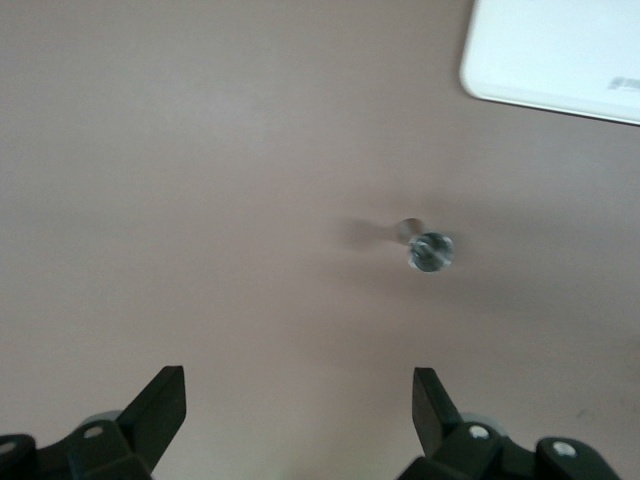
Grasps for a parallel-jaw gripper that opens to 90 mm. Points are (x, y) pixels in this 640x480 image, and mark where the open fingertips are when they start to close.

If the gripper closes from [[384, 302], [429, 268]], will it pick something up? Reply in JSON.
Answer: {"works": false, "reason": "finger_hits_object"}

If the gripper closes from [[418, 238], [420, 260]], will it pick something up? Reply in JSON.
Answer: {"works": false, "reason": "too_narrow"}

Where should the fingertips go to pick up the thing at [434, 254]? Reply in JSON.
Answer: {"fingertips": [[403, 265], [447, 228]]}

